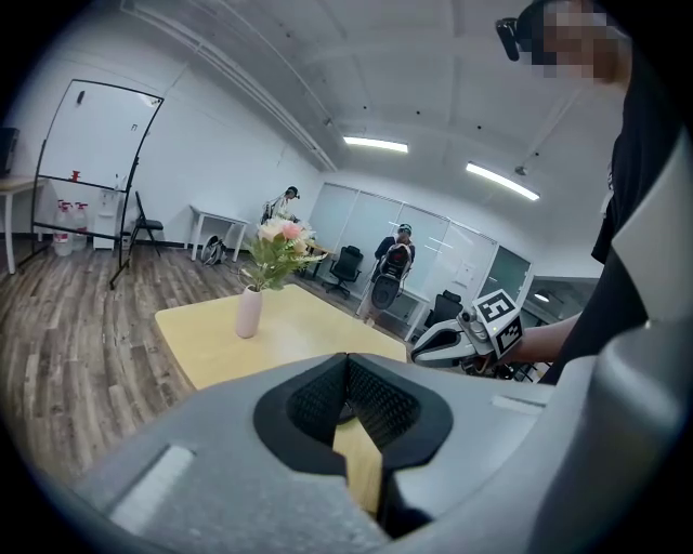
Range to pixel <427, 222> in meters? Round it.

3.2

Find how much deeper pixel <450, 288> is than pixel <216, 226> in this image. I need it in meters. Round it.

0.5

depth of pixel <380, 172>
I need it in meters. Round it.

3.6

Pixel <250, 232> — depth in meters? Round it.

3.2

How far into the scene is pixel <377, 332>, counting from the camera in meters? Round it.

0.7

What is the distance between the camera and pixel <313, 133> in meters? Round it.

3.1

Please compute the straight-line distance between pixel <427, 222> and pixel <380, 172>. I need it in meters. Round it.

1.7

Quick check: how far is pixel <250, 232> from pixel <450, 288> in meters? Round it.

4.4

